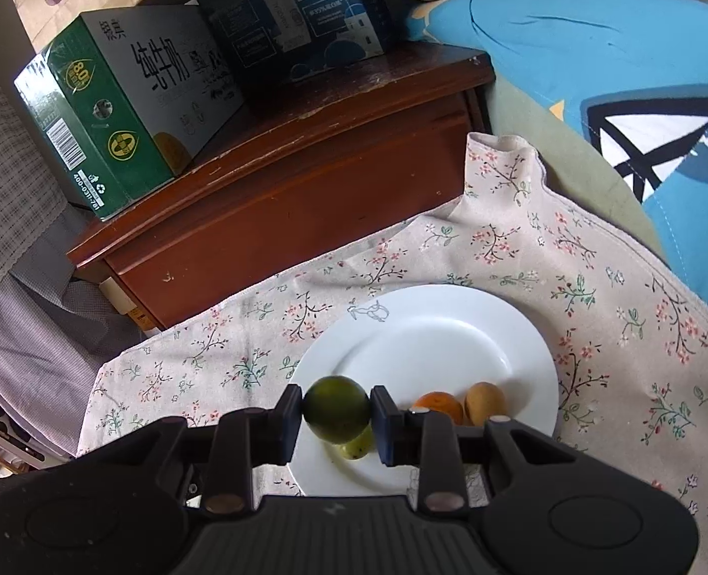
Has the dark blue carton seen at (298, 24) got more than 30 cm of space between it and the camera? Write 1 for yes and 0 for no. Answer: 1
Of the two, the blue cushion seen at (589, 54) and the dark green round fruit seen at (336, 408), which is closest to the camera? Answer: The dark green round fruit
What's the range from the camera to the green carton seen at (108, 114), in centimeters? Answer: Around 26.1 cm
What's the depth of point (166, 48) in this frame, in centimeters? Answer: Around 32.7 cm
